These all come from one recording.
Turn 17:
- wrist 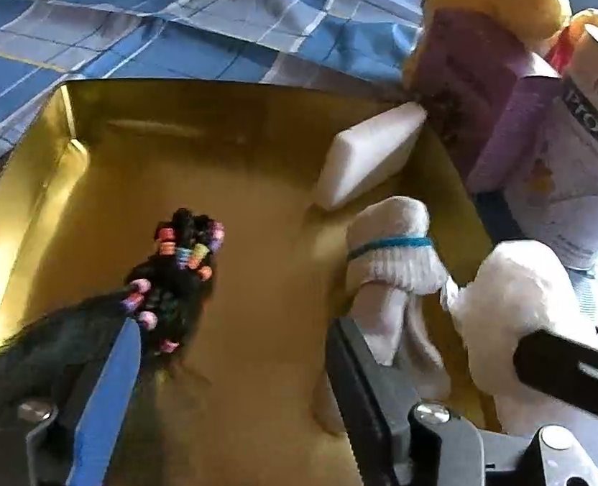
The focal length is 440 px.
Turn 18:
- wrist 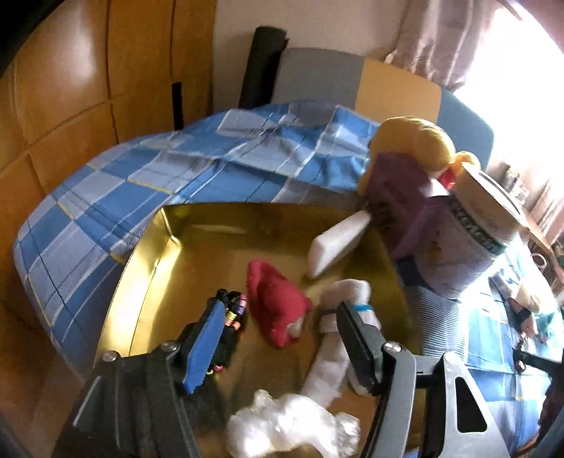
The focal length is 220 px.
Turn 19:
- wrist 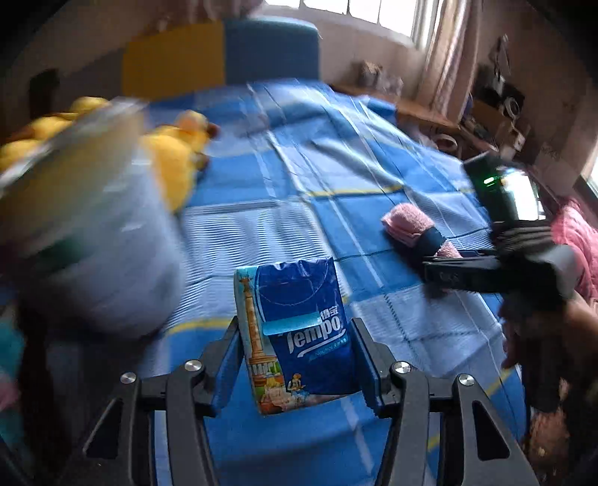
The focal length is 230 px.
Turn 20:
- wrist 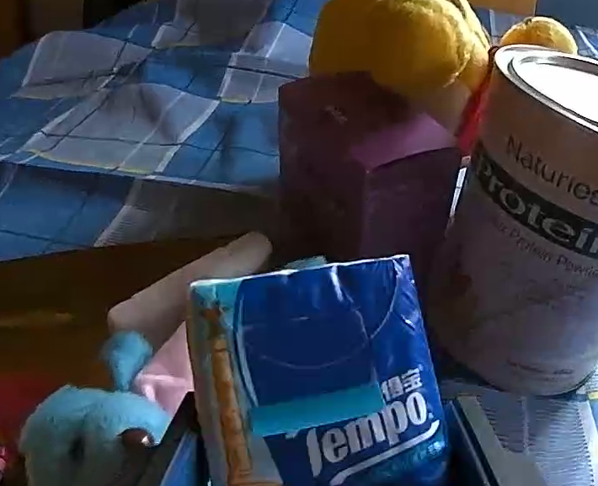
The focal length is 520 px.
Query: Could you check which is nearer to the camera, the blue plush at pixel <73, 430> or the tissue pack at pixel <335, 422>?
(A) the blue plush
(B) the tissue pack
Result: (B)
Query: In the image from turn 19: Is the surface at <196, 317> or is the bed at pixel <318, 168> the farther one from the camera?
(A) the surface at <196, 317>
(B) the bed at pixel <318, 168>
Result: (B)
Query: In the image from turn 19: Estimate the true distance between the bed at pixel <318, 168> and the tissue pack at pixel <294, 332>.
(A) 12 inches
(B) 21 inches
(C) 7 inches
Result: (A)
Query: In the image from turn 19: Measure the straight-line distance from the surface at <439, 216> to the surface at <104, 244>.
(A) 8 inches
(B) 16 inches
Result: (B)
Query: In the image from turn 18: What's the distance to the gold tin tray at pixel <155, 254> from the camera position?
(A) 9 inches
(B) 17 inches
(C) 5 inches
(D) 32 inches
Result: (A)
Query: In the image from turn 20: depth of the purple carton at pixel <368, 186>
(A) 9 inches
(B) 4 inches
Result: (A)
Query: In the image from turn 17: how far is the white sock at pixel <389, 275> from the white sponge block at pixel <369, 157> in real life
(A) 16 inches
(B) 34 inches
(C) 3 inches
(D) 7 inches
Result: (C)
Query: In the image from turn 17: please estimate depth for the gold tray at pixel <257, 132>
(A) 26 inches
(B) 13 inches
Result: (B)
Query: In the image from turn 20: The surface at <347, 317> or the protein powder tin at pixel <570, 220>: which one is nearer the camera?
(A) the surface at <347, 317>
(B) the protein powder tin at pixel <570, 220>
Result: (A)
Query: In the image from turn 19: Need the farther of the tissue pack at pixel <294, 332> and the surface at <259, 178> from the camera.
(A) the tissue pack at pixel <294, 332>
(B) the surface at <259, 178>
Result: (B)
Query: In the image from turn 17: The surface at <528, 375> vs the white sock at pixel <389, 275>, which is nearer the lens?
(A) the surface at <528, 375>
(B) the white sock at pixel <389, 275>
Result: (A)
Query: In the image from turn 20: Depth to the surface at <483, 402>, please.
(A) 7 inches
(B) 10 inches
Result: (B)
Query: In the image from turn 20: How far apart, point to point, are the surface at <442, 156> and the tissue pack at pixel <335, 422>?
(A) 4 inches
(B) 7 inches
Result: (B)
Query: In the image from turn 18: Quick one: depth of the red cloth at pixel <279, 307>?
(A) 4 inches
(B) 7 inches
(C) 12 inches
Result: (B)
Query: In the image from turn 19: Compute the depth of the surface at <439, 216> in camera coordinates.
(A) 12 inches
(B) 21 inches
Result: (A)
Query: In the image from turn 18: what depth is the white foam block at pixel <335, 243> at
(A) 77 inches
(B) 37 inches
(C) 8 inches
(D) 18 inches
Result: (C)
